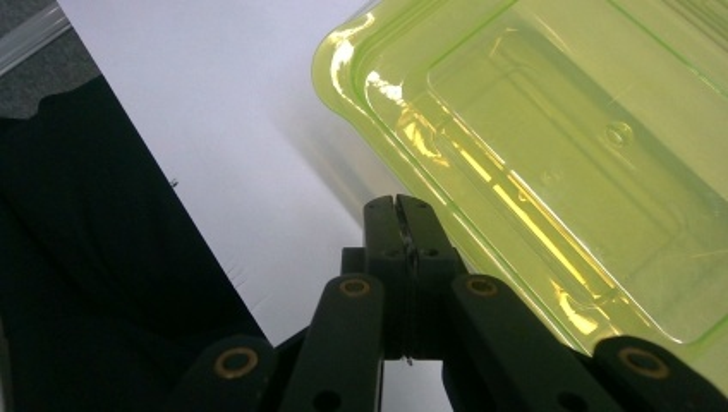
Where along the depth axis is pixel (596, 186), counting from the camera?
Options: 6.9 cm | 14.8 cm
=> 14.8 cm
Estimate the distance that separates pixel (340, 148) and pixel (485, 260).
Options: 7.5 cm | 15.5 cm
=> 7.5 cm
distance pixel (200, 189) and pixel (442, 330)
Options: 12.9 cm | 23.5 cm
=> 12.9 cm
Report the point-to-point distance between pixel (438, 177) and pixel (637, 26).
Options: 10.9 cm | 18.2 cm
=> 10.9 cm
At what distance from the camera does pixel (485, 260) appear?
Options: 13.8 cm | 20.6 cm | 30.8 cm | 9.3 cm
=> 13.8 cm
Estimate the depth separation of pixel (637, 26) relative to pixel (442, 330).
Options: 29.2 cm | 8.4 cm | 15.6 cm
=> 8.4 cm
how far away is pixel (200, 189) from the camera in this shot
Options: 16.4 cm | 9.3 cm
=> 16.4 cm
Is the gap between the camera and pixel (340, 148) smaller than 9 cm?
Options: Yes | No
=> No
